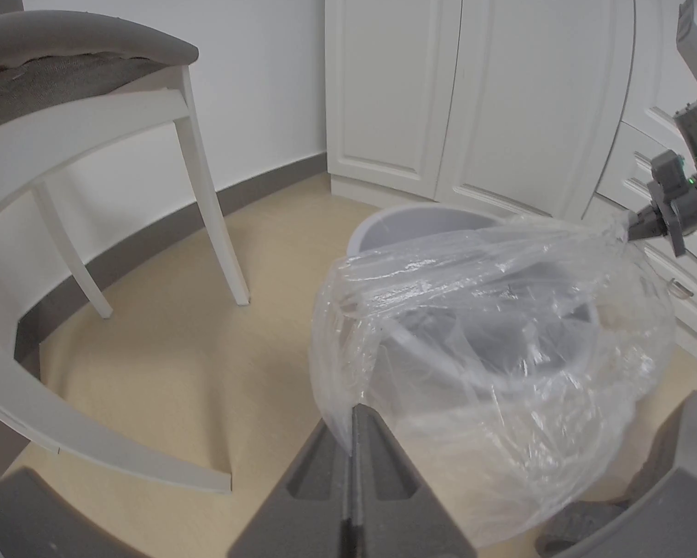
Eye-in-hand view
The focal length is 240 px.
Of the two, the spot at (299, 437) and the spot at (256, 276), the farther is the spot at (256, 276).
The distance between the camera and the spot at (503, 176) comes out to twenty inches.
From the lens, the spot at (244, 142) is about twenty-eight inches away.
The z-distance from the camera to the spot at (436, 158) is twenty-three inches.
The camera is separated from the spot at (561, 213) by eighteen inches.
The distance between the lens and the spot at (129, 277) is twenty inches.
